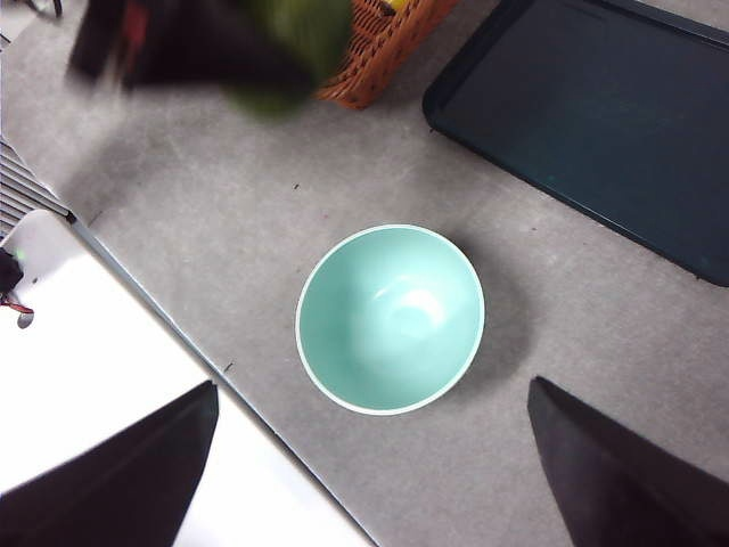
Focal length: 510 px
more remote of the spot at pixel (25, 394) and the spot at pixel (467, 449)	The spot at pixel (25, 394).
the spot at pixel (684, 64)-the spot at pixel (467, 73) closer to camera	The spot at pixel (684, 64).
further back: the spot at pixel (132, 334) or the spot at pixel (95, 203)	The spot at pixel (95, 203).
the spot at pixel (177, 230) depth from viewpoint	460 mm.
